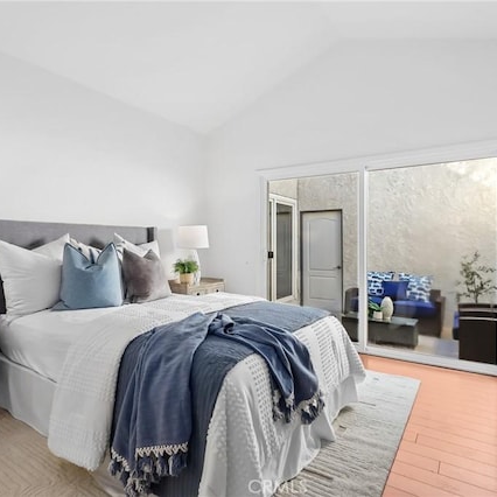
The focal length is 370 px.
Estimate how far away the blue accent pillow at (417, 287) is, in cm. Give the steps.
Opposite edges: (399, 280), (432, 280)
Physical size ≈ 33.5 cm
Size in the image = 432 - 399 = 33 px
Distance from the camera = focal length * physical size / size in the image = 370 * 33.5 / 33 = 375.6 cm
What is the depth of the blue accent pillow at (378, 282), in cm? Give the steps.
Opposite edges: (366, 278), (393, 278)
Physical size ≈ 29.2 cm
Size in the image = 393 - 366 = 27 px
Distance from the camera = focal length * physical size / size in the image = 370 * 29.2 / 27 = 400.1 cm
